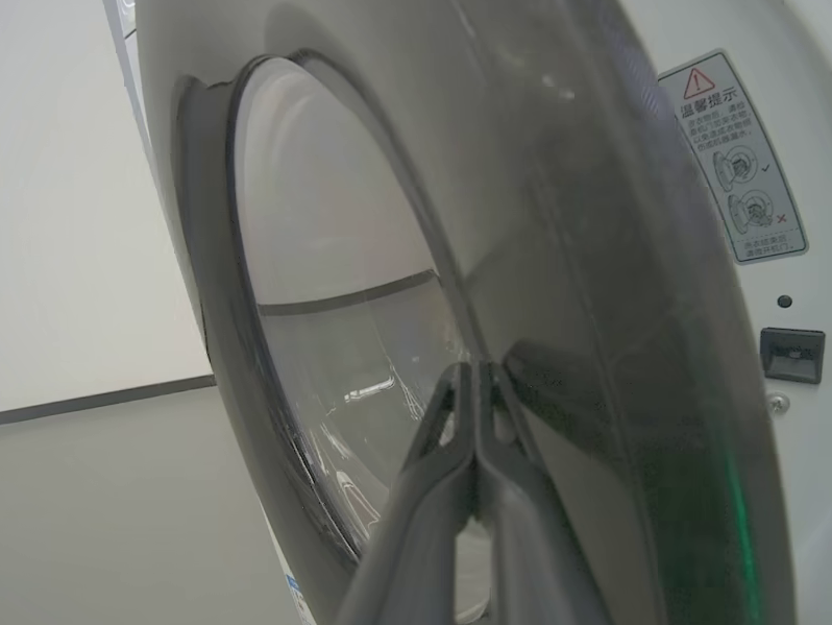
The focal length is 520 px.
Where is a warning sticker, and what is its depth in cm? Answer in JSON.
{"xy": [705, 90], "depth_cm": 17.2}
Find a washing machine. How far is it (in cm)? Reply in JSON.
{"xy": [798, 137], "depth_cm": 15.7}
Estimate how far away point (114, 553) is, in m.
0.848
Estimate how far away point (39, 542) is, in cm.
90.3
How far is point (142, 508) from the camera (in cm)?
95.8
